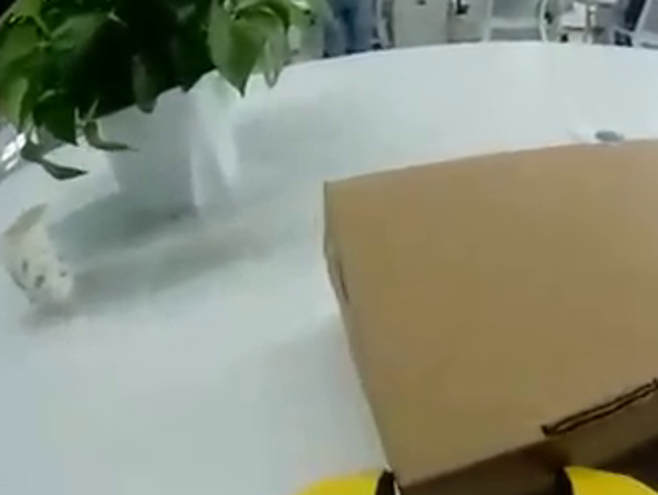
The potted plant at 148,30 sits 29 cm from the camera.
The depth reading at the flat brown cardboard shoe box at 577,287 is 12 cm.
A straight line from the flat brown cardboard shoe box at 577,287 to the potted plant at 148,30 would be 35 cm long.
